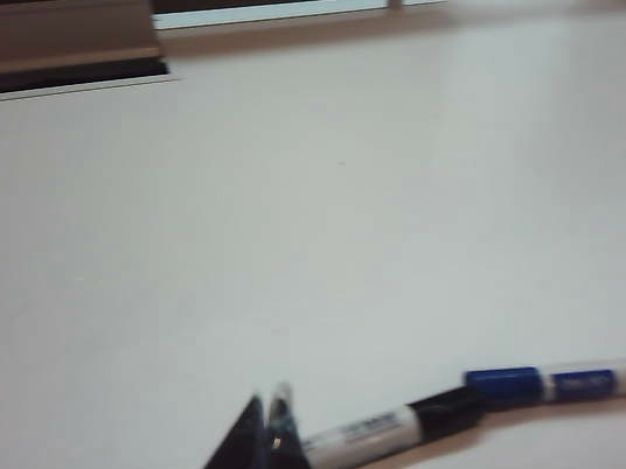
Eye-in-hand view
what depth is the black-capped marker at (383, 433) at
Answer:
Roughly 21.0 cm
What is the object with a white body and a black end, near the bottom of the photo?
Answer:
A marker
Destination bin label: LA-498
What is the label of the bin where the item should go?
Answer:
The destination bin is labelled LA-498.
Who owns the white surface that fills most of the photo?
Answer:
The photo doesn't show who owns the surface, so I can't tell.
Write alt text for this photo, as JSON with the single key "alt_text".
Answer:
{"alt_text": "Two markers, one white with a black cap and one blue, lying end to end on a white surface in front of a gripper"}
To line the hand up with the black-capped marker at (383, 433), how far left or right, and how far up or down?
Answer:
Right: 3.4 cm and down: 10.1 cm
In this wrist-cam shot, is the blue marker at (571, 384) right of the fingers?
Answer:
Yes
